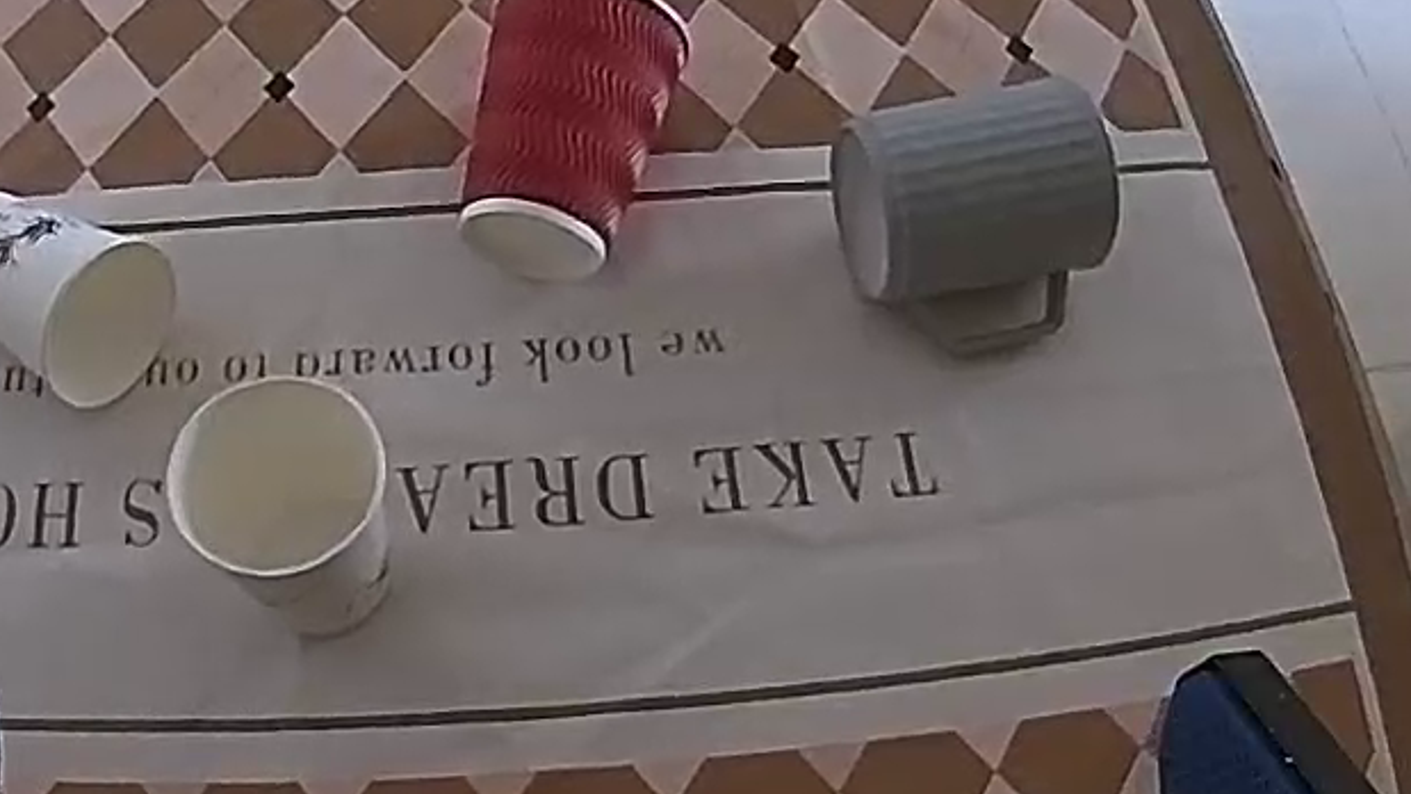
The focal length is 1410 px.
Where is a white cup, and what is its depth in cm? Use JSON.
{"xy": [274, 475], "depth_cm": 49.7}
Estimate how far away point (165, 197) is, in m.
0.645
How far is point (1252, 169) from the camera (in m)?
0.656
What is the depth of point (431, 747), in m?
0.508
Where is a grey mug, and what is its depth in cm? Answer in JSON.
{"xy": [972, 206], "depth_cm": 55.4}
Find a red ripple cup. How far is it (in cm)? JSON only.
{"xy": [580, 53], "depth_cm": 59.2}
